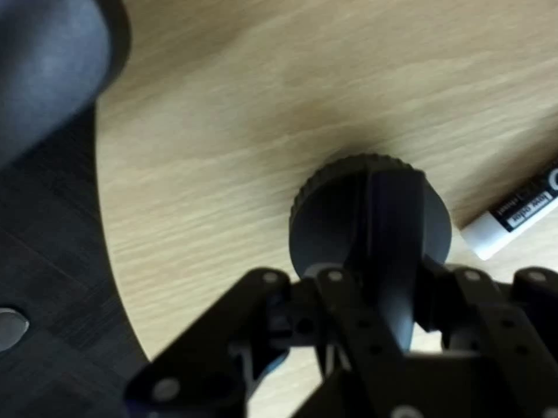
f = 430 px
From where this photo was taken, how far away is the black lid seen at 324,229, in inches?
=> 7.2
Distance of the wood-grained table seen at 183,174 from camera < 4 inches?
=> Nope
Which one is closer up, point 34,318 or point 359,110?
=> point 359,110
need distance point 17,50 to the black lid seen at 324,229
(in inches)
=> 4.9
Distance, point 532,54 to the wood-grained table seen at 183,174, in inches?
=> 6.4
